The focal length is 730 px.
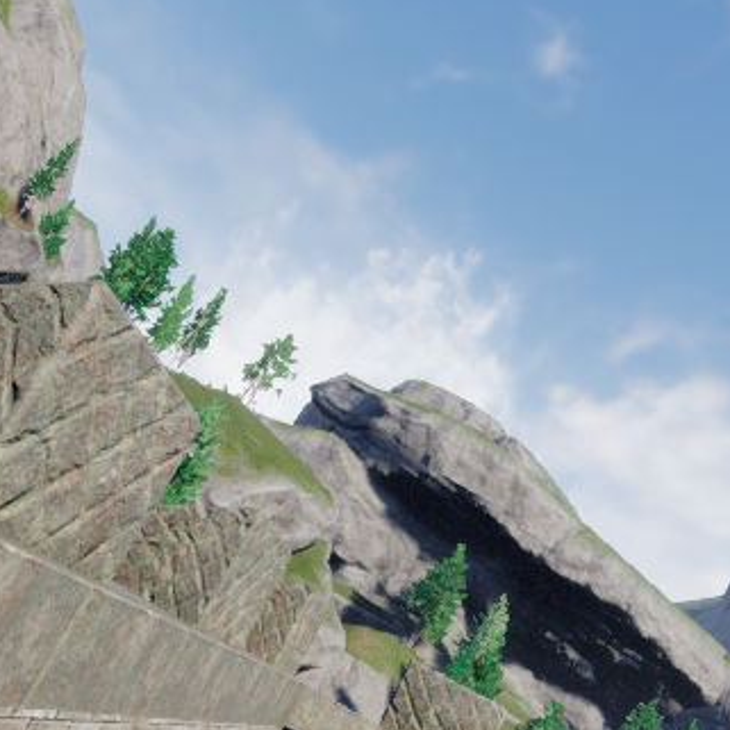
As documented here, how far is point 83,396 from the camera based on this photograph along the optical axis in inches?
105

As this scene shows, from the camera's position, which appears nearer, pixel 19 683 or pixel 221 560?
pixel 19 683

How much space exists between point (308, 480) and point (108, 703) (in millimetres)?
51783

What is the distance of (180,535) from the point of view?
5.18 meters

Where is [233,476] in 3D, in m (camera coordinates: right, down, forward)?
(-8.50, 7.20, 44.57)

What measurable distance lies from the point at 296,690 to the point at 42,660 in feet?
18.6

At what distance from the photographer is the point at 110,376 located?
2799mm

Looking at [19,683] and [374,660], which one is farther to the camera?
[374,660]

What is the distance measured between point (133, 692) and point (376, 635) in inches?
2786

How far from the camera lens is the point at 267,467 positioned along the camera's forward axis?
155 feet

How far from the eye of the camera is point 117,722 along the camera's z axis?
341 centimetres

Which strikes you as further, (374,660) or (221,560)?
(374,660)

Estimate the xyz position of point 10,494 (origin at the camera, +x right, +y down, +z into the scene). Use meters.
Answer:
(-1.30, 0.48, 2.44)

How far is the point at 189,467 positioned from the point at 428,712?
483cm

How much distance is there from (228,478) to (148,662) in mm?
41815

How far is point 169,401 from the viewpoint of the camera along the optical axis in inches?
131

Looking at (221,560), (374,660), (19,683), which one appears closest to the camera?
(19,683)

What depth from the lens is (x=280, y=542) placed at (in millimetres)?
5915

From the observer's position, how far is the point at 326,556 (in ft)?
240

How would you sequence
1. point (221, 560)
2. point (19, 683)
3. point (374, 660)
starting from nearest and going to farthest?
point (19, 683), point (221, 560), point (374, 660)

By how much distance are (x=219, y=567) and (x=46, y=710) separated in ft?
7.79

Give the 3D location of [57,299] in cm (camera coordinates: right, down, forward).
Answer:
(-114, -24, 257)

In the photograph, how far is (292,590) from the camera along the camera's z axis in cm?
787
